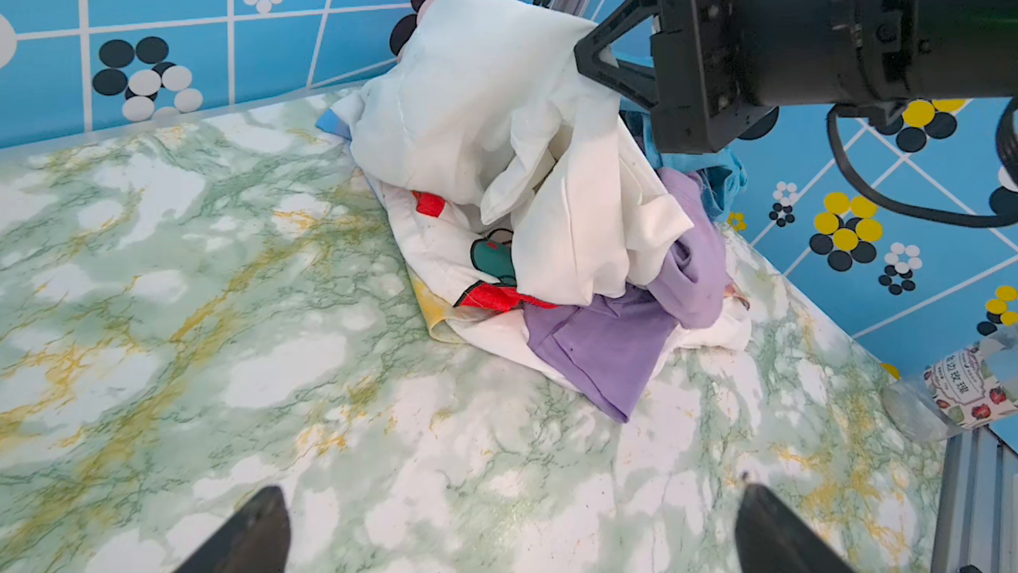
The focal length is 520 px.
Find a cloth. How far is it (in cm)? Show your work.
Location: (485, 126)
Edges: (407, 44), (671, 246)
Size in the image = √((671 − 407)² + (246 − 44)²) = 332 px
Actual size ≈ 24.4 cm
Depth = focal length × actual size / size in the image = 520 × 24.4 / 332 = 38.2 cm
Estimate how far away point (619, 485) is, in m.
0.403
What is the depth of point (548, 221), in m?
0.342
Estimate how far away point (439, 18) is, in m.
0.388
